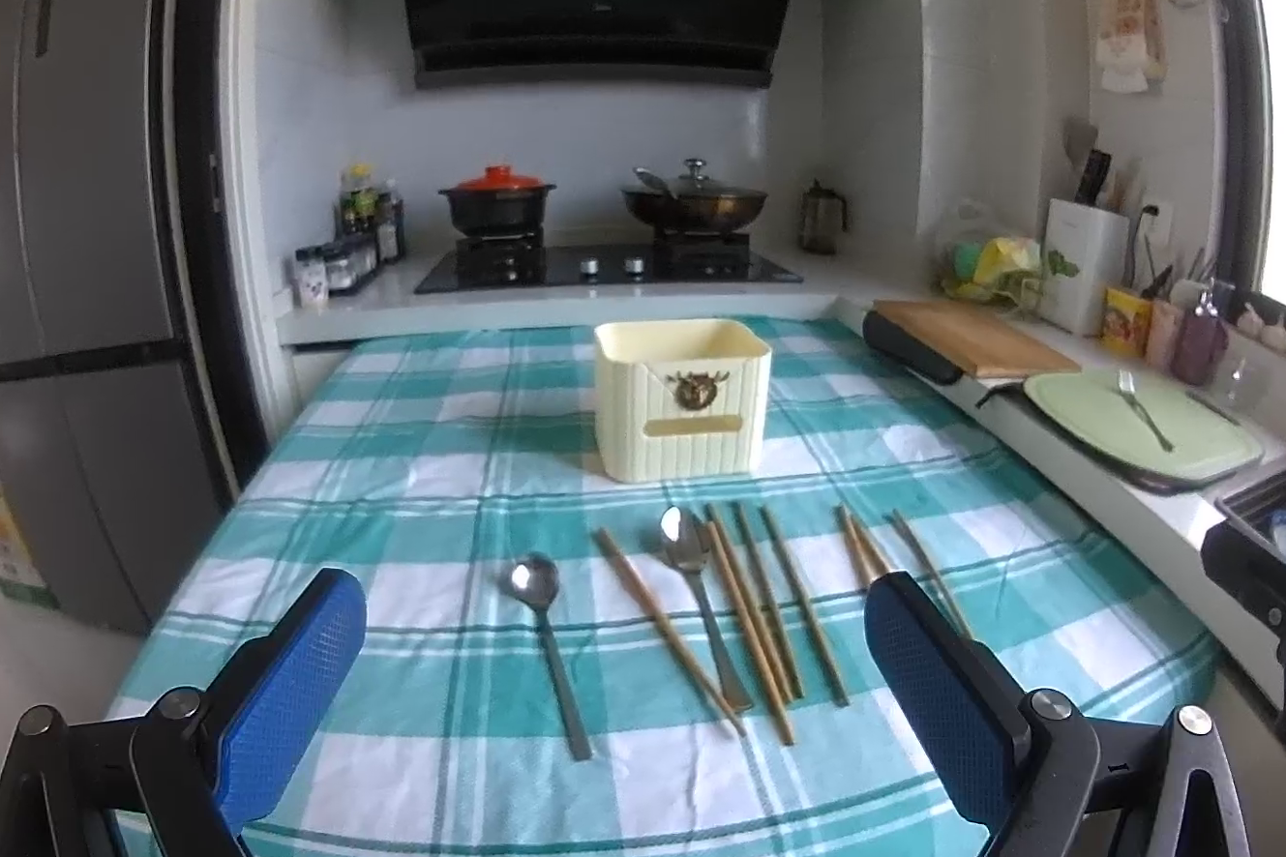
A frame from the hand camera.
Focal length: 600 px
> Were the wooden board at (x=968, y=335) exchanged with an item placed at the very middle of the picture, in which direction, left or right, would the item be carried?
Right.
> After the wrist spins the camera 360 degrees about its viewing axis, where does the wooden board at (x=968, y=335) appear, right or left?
Right.
